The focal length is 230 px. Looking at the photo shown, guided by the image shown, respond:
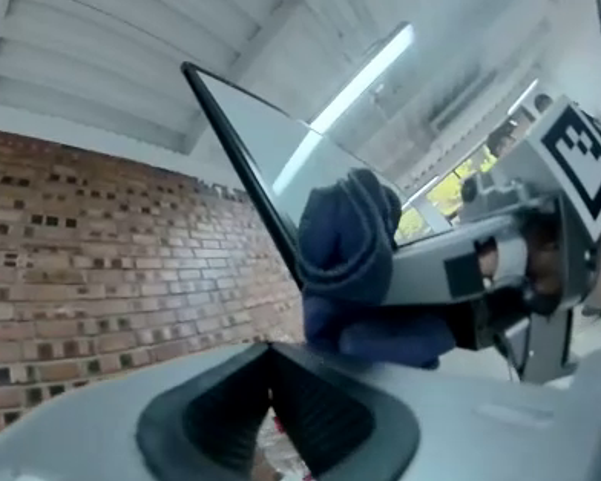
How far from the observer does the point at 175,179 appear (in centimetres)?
115.9

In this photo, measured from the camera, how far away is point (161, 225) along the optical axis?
912 millimetres

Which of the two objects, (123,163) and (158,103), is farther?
(158,103)

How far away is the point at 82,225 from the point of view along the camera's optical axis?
61.3 centimetres

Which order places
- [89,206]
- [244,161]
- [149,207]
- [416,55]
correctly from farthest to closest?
[416,55]
[149,207]
[89,206]
[244,161]

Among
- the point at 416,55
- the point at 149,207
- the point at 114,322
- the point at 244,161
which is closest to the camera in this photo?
the point at 244,161

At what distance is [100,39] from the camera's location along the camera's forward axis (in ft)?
2.161

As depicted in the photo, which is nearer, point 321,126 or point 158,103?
point 158,103

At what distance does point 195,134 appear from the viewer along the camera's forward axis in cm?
136.0

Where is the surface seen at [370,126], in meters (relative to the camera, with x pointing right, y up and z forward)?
(0.770, 1.200, 2.324)

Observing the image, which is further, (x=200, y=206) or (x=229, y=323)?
(x=200, y=206)

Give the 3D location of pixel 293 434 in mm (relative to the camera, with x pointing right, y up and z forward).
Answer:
(0, -85, 86)

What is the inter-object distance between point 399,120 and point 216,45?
1.973 metres

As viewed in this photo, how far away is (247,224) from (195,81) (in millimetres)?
1180

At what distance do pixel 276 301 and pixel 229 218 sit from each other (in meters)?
0.556

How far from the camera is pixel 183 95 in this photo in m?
1.193

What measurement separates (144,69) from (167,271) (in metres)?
1.159

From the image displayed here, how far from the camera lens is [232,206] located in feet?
4.651

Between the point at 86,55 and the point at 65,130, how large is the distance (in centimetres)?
42.9

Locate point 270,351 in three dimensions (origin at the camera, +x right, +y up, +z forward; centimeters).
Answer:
(-1.2, -5.1, 10.0)

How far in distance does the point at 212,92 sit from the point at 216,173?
1.373 m

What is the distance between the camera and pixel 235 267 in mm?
1111

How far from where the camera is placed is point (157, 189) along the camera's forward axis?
3.333 ft
